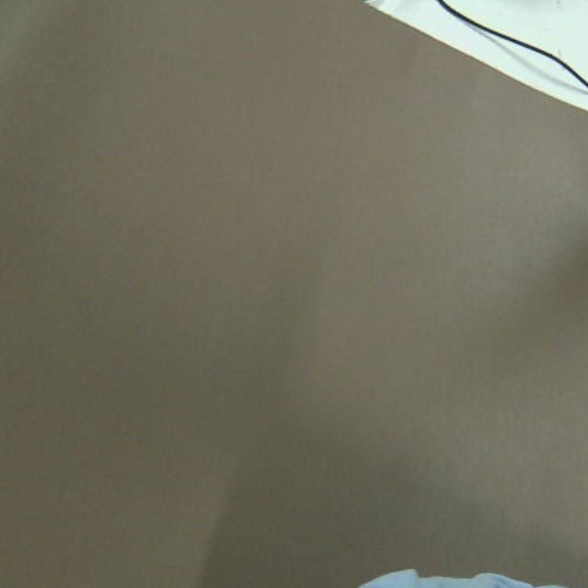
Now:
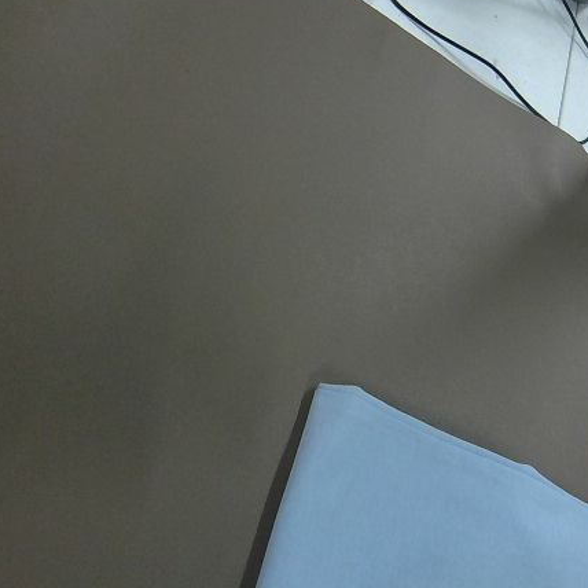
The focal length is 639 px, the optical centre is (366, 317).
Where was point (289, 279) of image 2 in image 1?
[313, 330]
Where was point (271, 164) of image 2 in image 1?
[291, 207]
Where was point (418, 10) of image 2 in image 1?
[469, 9]
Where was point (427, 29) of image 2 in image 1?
[481, 28]
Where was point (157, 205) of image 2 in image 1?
[171, 266]
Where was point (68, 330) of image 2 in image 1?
[81, 406]
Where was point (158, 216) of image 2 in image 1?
[172, 277]
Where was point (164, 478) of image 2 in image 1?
[181, 556]
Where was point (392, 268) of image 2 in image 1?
[428, 305]
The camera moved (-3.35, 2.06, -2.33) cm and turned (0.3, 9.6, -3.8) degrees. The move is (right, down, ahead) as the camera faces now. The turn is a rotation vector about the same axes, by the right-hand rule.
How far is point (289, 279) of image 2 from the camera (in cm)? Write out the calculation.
In image 1: (313, 330)
Lens distortion: small
Without the rotation = (313, 330) rotated by (-0.3, -9.6, 3.8) degrees = (202, 327)
Disparity in x = 202 - 289 = -87 px
Pixels from centre = 202 - 366 = -164 px
Depth = (focal length * move right - pixels from centre * move ahead) / disparity = (639 * (-3.35) - (-164) * (-2.33)) / (-87) = (-2140.65 - 382.12) / (-87) = -2522.77 / (-87) = 29.0 cm
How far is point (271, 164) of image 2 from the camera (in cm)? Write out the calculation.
In image 1: (291, 207)
Lens distortion: small
Without the rotation = (291, 207) rotated by (-0.3, -9.6, 3.8) degrees = (187, 198)
Disparity in x = 187 - 271 = -84 px
Pixels from centre = 187 - 366 = -179 px
Depth = (focal length * move right - pixels from centre * move ahead) / disparity = (639 * (-3.35) - (-179) * (-2.33)) / (-84) = (-2140.65 - 417.07) / (-84) = -2557.72 / (-84) = 30.4 cm
